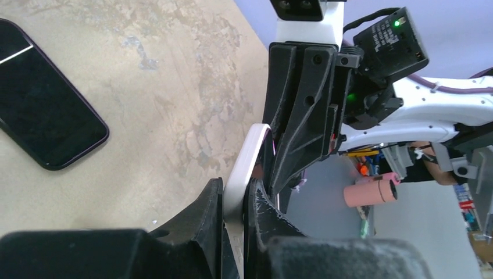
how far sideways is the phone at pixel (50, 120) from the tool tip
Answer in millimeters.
Should be 195 millimetres to the left.
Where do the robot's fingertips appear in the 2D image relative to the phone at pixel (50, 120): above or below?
In the 2D image, the robot's fingertips are below the phone at pixel (50, 120).
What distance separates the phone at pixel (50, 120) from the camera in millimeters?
The depth is 251 millimetres.
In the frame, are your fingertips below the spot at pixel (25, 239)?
No.
